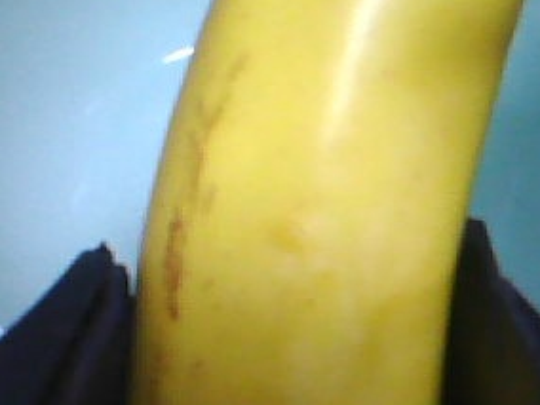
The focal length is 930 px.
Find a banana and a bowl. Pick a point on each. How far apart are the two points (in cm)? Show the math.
Banana: at (333, 109), depth ≈ 9.8 cm
Bowl: at (38, 46), depth ≈ 30.0 cm
Offset in the image plane ≈ 9.1 cm
Depth offset = 30.0 - 9.8 = 20.2 cm
Straight-line distance = √(offset in the image plane² + depth offset²) = √(9.1² + 20.2²) = 22.2 cm
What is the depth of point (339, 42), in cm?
9.9
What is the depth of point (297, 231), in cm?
9.6
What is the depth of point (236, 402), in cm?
9.6
